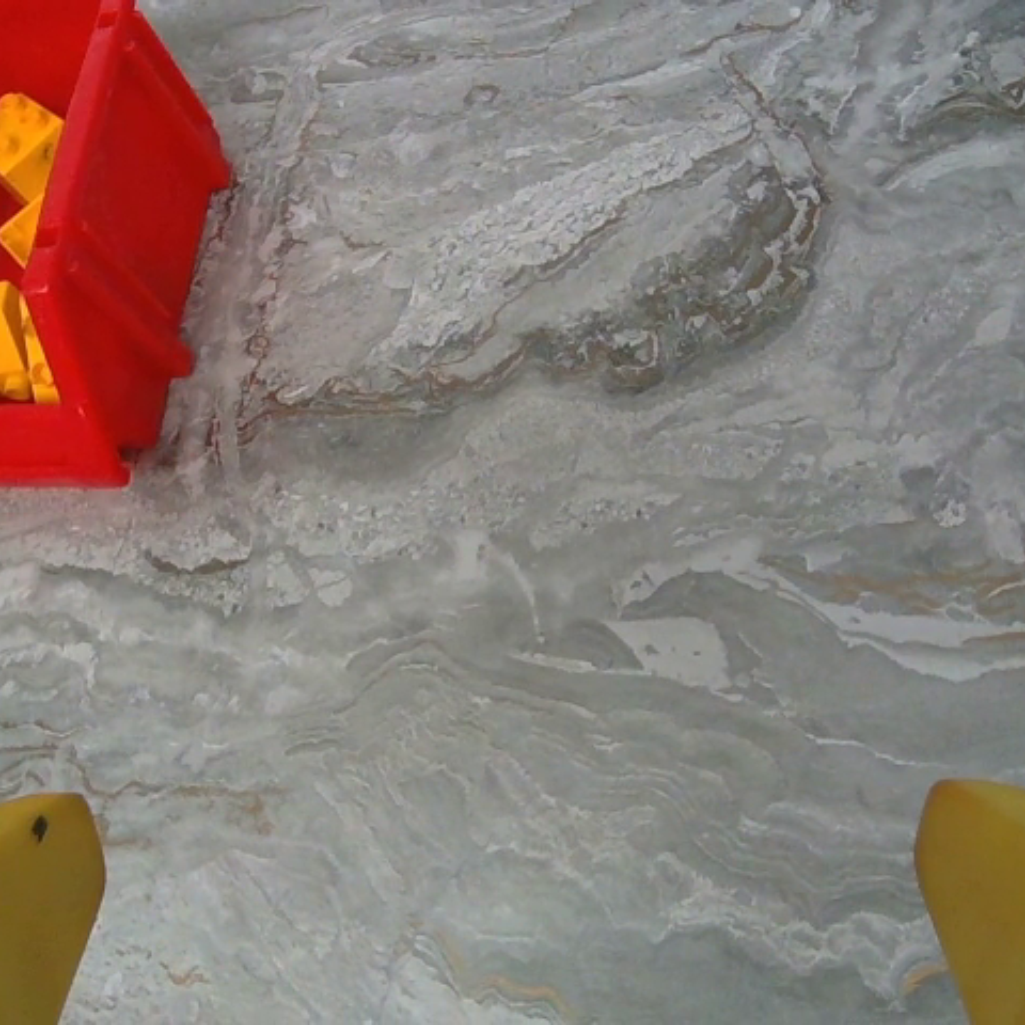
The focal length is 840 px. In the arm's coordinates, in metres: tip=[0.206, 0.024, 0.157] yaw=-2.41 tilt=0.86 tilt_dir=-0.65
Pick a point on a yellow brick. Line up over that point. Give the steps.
Yellow brick: at (16, 144)
Where the gripper would land: (625, 846)
Error right in the image ~ -0.208 m
Error up in the image ~ 0.253 m
Image right, in the arm's axes = (cos(yaw), sin(yaw)) = (cos(-2.41), sin(-2.41)) = (-0.744, -0.668)
Image up, in the arm's axes = (-sin(yaw), cos(yaw)) = (0.668, -0.744)
Move = error right * image right + error up * image up = -0.208 * (-0.744, -0.668) + 0.253 * (0.668, -0.744) = (0.324, -0.049) m
Target = tip + move = (0.206, 0.024) + (0.324, -0.049) = (0.530, -0.025) m
Distance to move = sqrt(0.324**2 + (-0.049)**2) = 0.328 m
Already lined up (within 0.02 m)? 0.328 >= 0.02, so no
